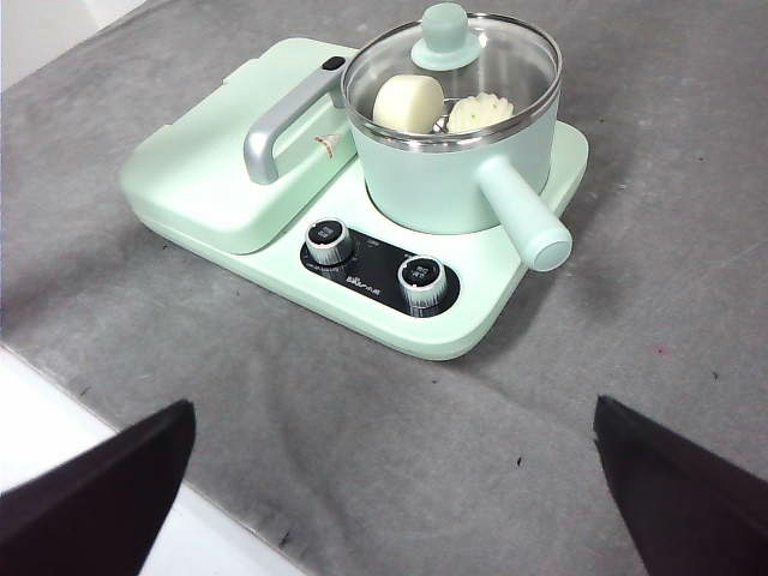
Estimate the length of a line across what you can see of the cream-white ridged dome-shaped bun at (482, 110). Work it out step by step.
Physical size ≈ 4.7 cm
Edge pixels: (448, 122), (509, 101)
Size in pixels = √((509 − 448)² + (122 − 101)²) = 65 px
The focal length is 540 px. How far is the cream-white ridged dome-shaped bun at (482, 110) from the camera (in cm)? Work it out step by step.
Distance = focal length × physical size ÷ size in pixels = 540 × 4.7 ÷ 65 = 39.0 cm
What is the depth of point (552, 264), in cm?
32.8
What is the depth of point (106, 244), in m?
0.548
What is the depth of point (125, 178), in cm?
46.7
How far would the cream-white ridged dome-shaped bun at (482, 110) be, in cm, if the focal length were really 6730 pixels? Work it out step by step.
Distance = focal length × physical size ÷ size in pixels = 6730 × 4.7 ÷ 65 = 486.6 cm
